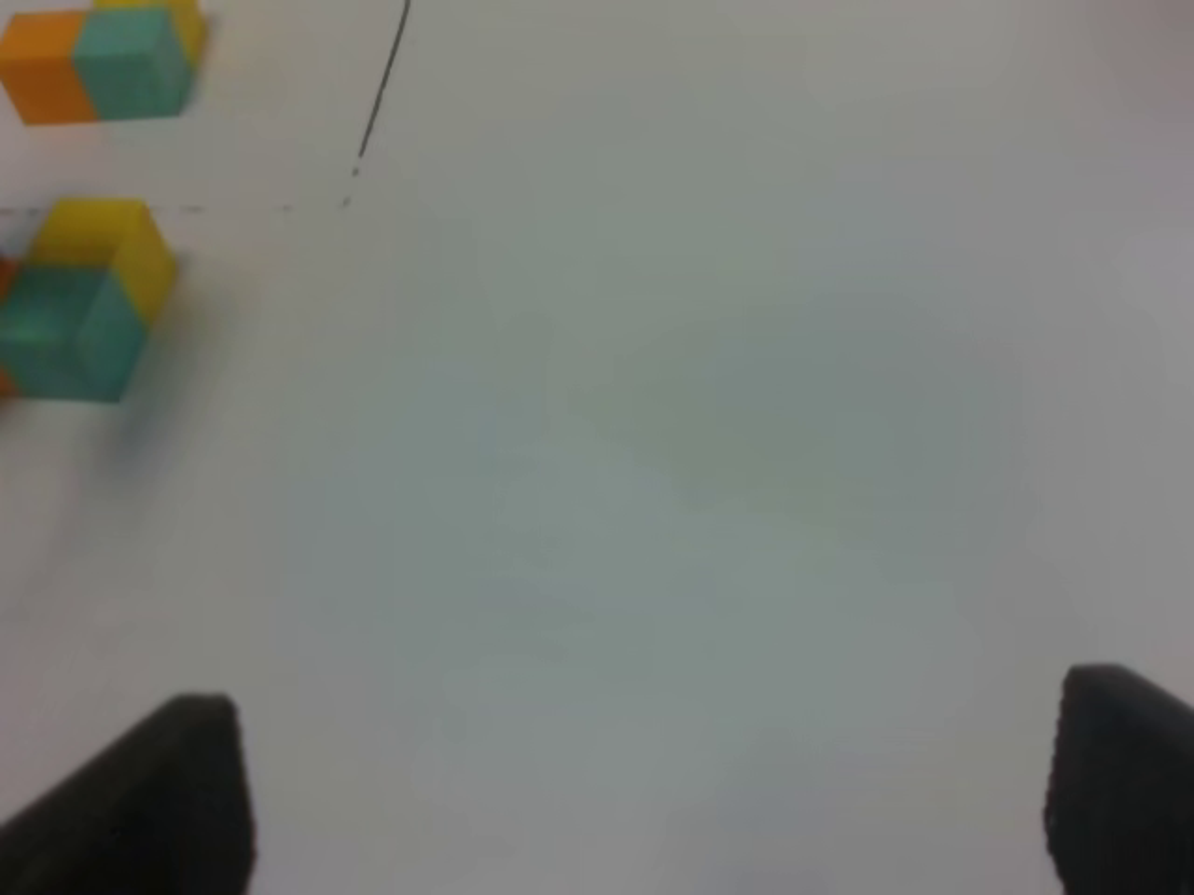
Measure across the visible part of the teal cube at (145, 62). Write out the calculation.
Physical size ≈ 5.2 cm
Endpoints: (73, 64), (187, 61)
Apparent size = √((187 − 73)² + (64 − 61)²) = 114 px
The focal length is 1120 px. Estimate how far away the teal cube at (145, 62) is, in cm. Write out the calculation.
Depth = focal length × physical size ÷ apparent size = 1120 × 5.2 ÷ 114 = 51.1 cm
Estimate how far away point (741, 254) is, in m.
0.463
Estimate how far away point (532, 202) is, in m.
0.491
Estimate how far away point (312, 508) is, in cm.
39.6
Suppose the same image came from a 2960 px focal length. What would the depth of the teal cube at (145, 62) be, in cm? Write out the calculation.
Depth = focal length × physical size ÷ apparent size = 2960 × 5.2 ÷ 114 = 135.0 cm
